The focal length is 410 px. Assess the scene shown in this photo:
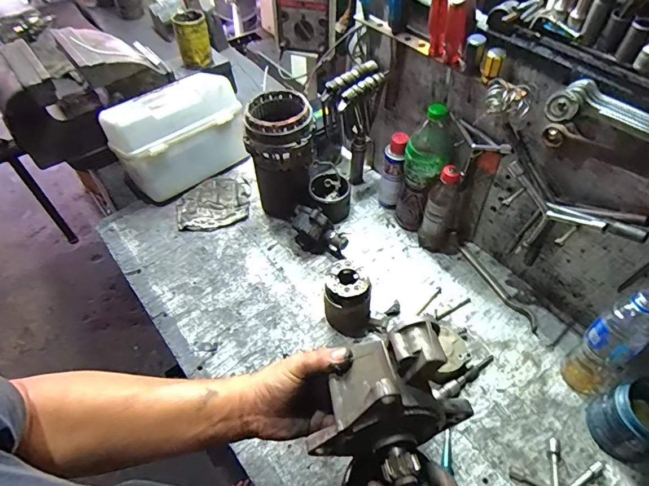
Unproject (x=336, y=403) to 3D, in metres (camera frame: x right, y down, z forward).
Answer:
(0.012, 0.154, 0.393)

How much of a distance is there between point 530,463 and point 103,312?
1.609 meters

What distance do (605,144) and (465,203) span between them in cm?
28.3

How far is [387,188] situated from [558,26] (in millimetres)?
416

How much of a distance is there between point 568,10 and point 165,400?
0.637 meters

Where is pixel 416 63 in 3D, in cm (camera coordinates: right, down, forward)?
(16.3, -31.7, 72.7)

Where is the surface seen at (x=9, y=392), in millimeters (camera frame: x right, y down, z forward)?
(-269, 128, 351)

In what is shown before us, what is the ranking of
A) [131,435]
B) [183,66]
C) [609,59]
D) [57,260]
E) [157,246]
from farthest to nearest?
1. [57,260]
2. [183,66]
3. [157,246]
4. [609,59]
5. [131,435]

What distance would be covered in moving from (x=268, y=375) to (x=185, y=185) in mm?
612

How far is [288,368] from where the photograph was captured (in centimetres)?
43.2

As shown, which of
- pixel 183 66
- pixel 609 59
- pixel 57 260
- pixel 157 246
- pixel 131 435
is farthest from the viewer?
pixel 57 260

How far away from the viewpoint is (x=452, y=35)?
56.7 centimetres

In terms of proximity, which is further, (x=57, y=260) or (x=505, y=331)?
(x=57, y=260)

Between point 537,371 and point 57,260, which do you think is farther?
point 57,260

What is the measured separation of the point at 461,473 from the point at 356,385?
1.004 feet

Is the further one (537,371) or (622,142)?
(537,371)

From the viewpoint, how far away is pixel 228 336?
716 millimetres

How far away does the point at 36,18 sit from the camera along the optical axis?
1.306 metres

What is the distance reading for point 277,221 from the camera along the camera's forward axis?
897mm

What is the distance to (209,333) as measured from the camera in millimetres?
719

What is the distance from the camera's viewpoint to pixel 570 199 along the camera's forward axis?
60.8cm

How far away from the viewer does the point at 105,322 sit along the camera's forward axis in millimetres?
1669

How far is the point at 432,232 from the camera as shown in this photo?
2.613 feet
